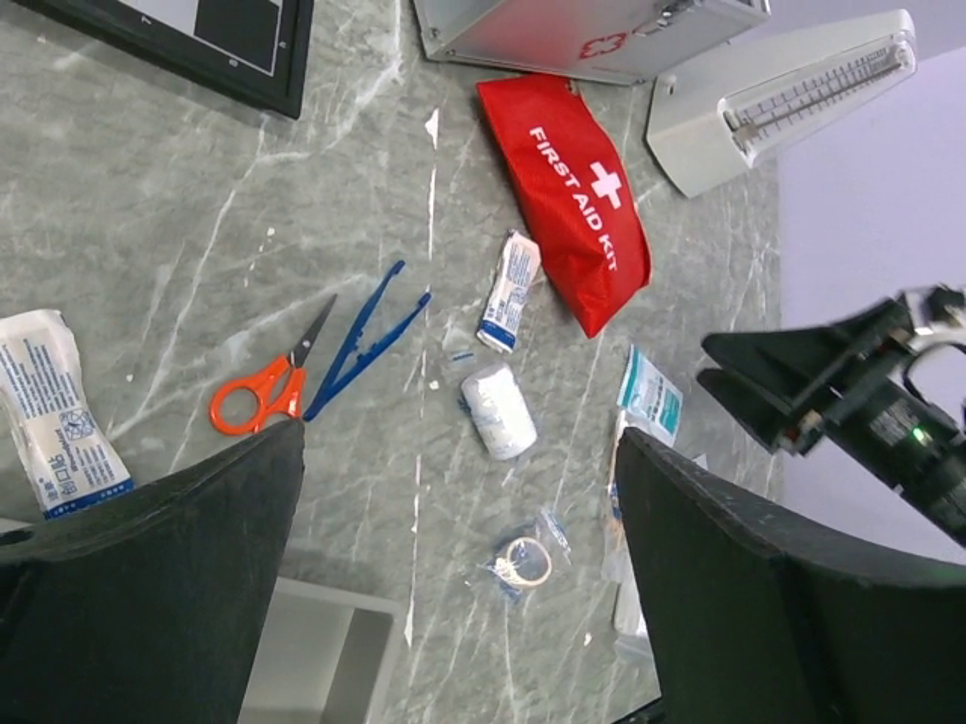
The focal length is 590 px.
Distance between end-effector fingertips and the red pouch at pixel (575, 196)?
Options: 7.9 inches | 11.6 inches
11.6 inches
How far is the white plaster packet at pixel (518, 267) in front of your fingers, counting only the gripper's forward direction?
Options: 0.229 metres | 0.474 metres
0.229 metres
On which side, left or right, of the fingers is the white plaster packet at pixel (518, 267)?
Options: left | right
right
